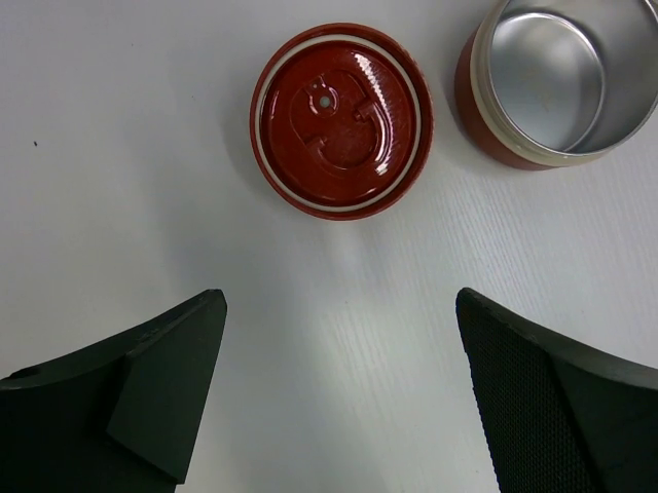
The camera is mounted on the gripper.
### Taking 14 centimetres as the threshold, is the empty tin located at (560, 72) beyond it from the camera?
yes

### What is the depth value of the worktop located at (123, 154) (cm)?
It's about 26.5 centimetres away.

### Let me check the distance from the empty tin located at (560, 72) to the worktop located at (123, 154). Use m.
Around 0.305 metres, point to point.

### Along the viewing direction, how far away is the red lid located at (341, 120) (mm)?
256 millimetres.

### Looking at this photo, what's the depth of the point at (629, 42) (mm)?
Roughly 254 millimetres from the viewpoint.

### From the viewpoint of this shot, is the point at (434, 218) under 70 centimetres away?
yes

